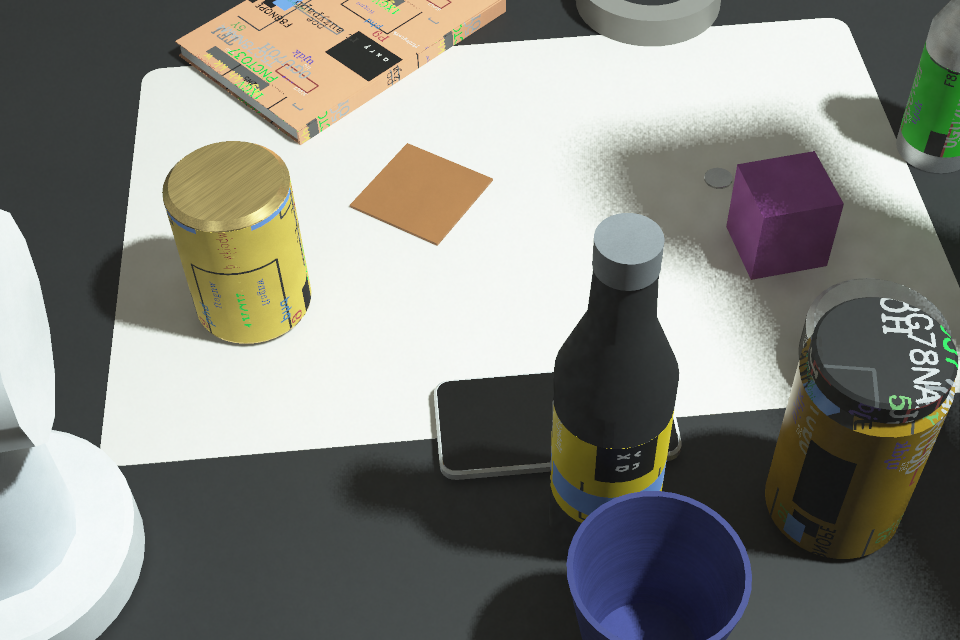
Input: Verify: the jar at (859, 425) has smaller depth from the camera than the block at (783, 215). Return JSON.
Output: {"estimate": true}
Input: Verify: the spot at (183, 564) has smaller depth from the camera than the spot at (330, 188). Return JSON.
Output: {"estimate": true}
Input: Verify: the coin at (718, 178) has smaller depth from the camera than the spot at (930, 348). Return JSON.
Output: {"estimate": false}
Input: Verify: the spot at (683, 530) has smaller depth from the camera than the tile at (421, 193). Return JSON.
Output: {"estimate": true}
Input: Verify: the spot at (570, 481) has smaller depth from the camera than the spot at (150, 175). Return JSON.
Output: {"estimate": true}
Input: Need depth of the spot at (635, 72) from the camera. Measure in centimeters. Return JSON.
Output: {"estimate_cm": 97.8}
